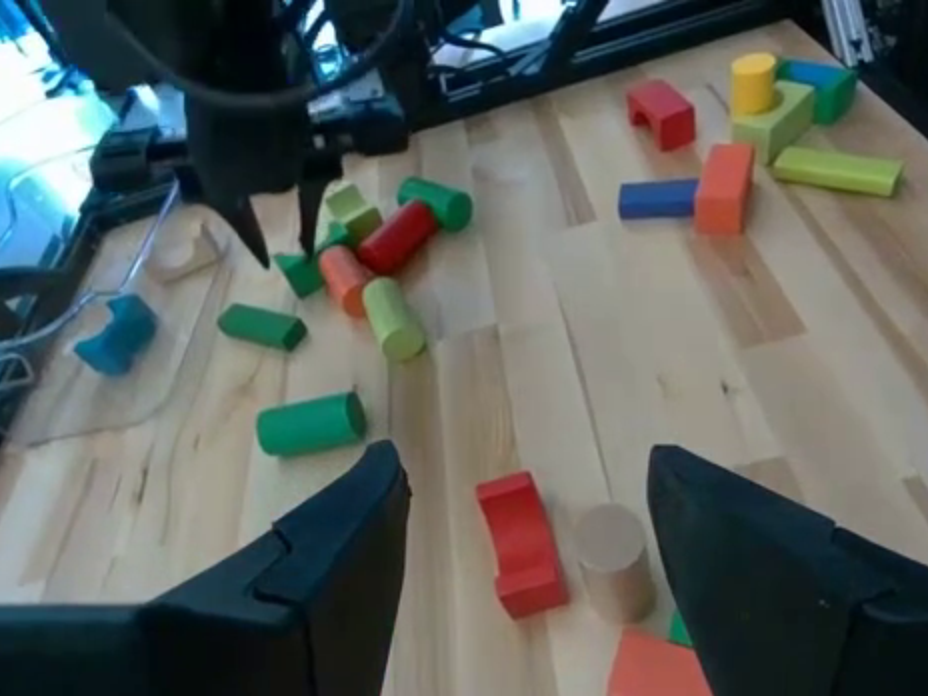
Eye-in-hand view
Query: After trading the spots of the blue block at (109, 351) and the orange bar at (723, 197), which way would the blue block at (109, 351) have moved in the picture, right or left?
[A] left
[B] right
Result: [B]
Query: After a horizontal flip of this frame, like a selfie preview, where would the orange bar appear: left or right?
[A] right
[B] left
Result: [B]
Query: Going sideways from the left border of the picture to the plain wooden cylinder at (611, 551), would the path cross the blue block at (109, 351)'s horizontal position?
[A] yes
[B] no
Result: [A]
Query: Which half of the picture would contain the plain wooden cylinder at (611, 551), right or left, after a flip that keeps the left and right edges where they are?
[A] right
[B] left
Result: [A]
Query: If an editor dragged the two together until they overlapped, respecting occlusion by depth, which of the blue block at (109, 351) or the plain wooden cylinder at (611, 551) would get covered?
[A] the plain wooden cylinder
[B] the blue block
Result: [B]
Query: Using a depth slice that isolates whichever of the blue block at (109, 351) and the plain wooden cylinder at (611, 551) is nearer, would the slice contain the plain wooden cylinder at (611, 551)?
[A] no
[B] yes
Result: [B]
